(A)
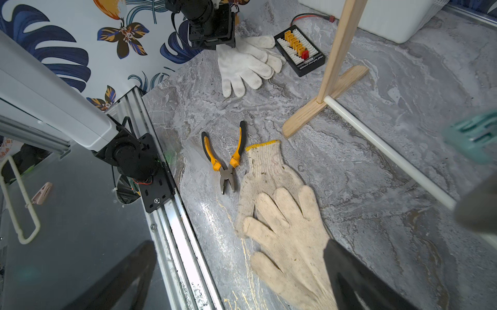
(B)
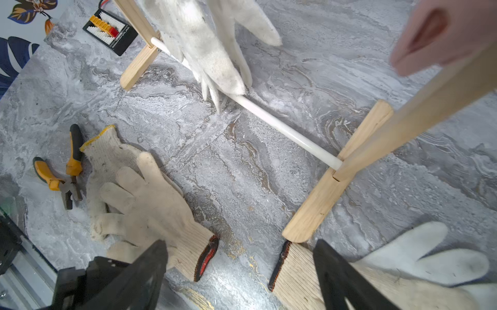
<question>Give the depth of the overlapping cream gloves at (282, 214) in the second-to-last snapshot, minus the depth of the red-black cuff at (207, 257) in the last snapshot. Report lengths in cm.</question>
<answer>6.9cm.</answer>
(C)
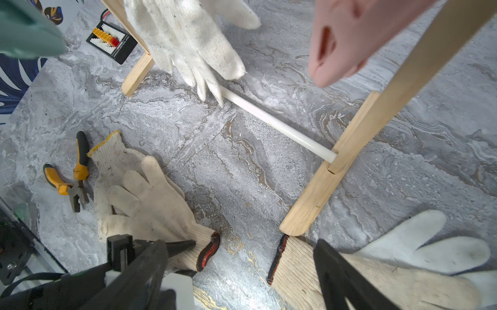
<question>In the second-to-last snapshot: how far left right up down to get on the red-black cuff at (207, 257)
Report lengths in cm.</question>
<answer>Left 5.0cm / down 15.0cm.</answer>
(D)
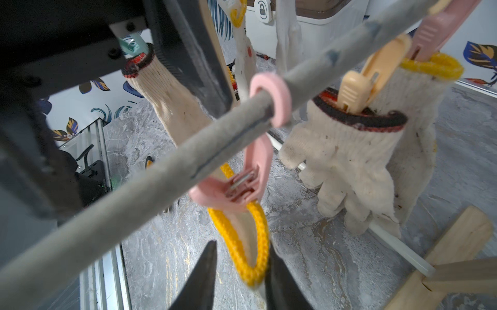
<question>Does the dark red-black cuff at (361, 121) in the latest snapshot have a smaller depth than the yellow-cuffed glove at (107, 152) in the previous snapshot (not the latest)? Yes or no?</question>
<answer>Yes.</answer>
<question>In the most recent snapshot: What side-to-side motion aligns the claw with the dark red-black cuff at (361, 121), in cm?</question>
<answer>Right 7.9cm.</answer>
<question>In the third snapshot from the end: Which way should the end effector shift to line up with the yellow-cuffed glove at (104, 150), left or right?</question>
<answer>Left.</answer>
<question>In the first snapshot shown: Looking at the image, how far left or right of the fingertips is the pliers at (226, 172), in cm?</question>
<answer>Left 3.3cm.</answer>
